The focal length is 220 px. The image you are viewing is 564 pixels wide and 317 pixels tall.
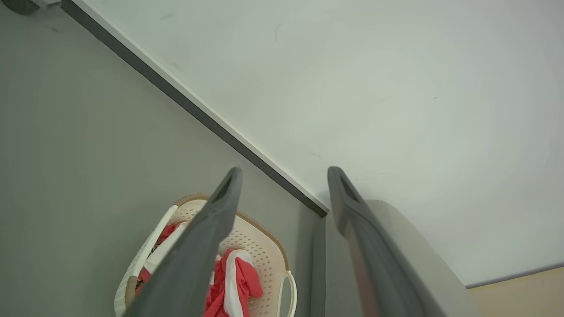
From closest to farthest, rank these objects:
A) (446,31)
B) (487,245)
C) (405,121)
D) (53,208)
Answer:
(53,208) < (446,31) < (405,121) < (487,245)

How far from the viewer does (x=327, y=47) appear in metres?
0.511

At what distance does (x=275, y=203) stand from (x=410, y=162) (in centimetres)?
48.8

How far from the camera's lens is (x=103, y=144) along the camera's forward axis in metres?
0.439

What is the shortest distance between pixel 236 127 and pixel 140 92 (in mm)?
274

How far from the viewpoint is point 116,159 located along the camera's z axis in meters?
0.447

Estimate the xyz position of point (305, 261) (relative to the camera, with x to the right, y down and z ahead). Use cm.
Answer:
(8.2, 33.4, 75.5)

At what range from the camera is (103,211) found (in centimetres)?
39.4

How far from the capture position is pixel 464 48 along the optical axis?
0.487 m

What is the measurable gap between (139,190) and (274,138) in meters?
0.401

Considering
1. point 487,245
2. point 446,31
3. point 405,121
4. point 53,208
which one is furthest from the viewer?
point 487,245

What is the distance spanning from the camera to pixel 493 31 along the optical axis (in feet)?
1.499

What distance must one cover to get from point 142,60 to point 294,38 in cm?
40.0

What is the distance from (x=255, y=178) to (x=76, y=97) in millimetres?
505

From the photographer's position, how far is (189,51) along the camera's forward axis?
537 mm

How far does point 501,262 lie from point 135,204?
1.758m

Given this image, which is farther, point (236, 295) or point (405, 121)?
point (405, 121)

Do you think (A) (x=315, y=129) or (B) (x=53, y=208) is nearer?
(B) (x=53, y=208)

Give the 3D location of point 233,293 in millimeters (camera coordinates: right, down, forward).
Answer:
(-96, 246, 414)

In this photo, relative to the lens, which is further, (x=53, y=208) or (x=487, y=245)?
(x=487, y=245)

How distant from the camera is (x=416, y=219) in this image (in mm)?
923

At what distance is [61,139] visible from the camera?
385 mm

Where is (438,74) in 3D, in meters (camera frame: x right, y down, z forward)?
(0.400, -0.240, 0.531)
